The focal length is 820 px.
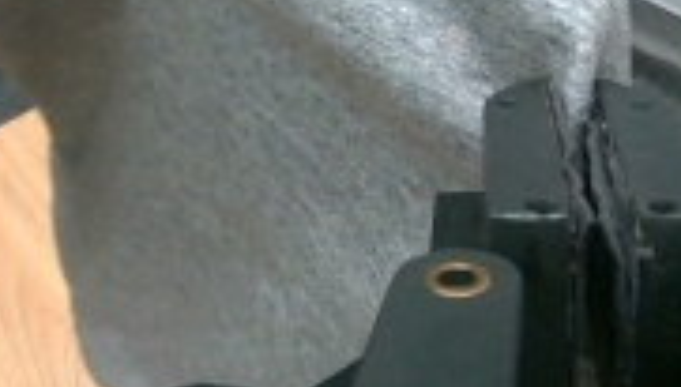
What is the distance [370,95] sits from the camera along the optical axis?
125 mm

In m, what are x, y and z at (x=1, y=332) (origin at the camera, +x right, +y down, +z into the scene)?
(-0.182, 0.074, 0.506)

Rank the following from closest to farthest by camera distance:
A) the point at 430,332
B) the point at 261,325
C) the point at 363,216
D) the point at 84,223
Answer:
the point at 430,332
the point at 363,216
the point at 261,325
the point at 84,223

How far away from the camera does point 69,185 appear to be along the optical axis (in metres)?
0.218

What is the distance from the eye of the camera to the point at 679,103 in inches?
53.73

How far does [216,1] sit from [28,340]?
0.389 metres

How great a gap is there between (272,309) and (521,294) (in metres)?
0.117

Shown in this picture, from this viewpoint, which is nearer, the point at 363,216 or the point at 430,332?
the point at 430,332

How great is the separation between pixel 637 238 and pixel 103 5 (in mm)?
143

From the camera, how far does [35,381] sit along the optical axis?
0.481 meters

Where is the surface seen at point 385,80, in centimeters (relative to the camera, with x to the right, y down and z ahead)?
(0.7, -1.6, 11.6)

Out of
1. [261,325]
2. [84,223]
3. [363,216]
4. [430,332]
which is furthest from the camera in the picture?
[84,223]

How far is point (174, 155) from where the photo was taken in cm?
18.6

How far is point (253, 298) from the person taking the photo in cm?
18.3

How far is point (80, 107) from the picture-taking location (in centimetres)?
20.4

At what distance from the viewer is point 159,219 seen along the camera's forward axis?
19.7 centimetres

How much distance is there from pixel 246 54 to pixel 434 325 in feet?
0.335

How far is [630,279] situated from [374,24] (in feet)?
0.181

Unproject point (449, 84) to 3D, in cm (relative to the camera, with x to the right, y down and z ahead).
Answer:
(1.5, -1.5, 10.9)

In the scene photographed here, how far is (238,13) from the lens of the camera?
0.499 ft

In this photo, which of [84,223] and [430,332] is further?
[84,223]

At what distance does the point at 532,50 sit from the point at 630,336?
0.135ft

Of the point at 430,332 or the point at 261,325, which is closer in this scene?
the point at 430,332
